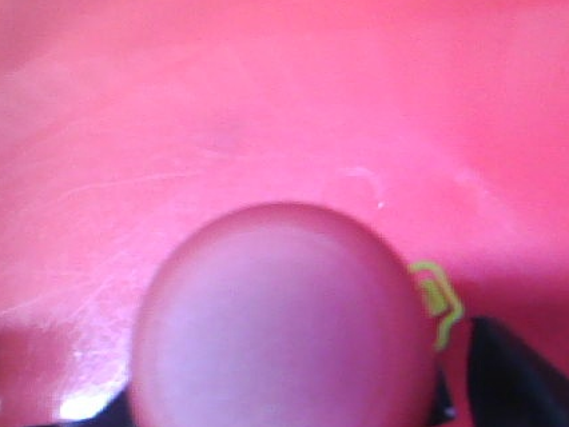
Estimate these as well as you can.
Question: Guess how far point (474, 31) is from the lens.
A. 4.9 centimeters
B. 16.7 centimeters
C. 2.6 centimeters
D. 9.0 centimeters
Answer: B. 16.7 centimeters

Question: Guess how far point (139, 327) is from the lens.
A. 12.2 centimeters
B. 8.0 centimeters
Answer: B. 8.0 centimeters

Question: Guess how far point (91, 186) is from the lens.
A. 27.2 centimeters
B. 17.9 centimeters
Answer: B. 17.9 centimeters

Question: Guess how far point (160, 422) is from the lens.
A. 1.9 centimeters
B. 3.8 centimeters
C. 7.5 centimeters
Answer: C. 7.5 centimeters

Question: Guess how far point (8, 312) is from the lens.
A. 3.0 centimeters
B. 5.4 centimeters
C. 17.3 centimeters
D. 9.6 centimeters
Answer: C. 17.3 centimeters

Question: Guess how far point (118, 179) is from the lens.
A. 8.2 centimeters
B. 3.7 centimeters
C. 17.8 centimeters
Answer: C. 17.8 centimeters

